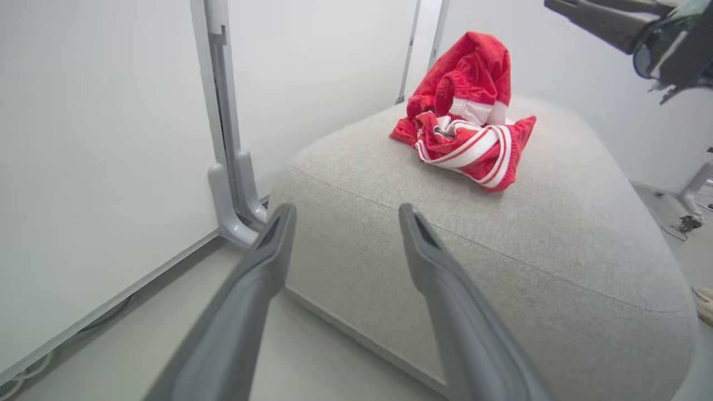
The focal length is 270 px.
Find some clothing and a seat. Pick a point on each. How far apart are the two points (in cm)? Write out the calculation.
Clothing: at (468, 134), depth ~ 31.7 cm
Seat: at (501, 239), depth ~ 29.1 cm
Offset across the image ~ 12.0 cm
Depth offset = 31.7 - 29.1 = 2.6 cm
Straight-line distance = sqrt(offset across the image**2 + depth offset**2) = sqrt(12.0**2 + 2.6**2) = 12.3 cm
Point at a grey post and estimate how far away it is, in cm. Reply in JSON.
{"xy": [223, 140], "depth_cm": 58.4}
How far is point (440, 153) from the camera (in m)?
0.350
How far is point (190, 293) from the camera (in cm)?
58.3
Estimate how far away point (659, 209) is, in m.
1.032
